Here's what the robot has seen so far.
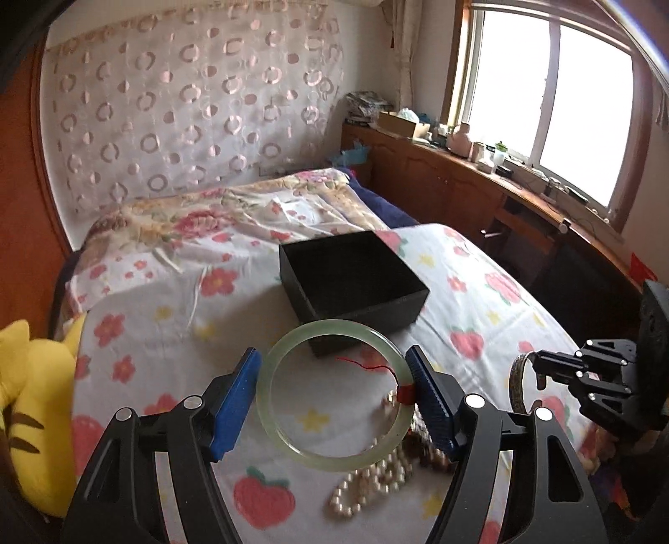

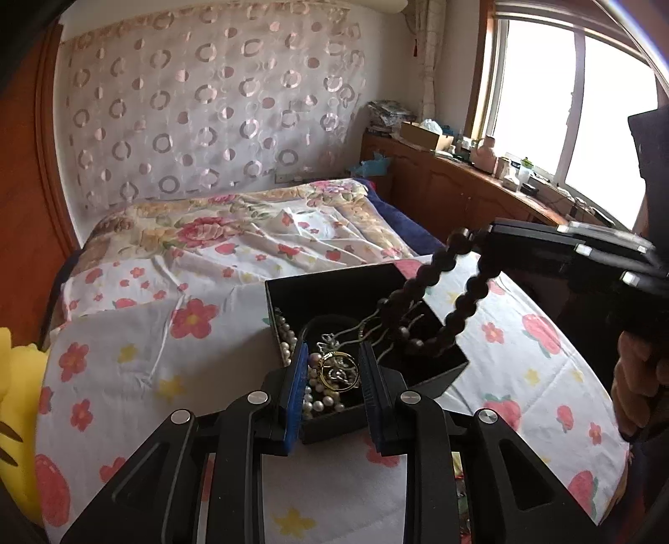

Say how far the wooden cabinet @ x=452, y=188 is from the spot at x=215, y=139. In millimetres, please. 1600
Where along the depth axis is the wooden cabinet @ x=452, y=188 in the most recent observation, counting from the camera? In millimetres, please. 1348
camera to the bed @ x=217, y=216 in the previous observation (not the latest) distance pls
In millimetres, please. 974
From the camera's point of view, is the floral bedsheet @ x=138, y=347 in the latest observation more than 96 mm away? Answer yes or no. Yes.
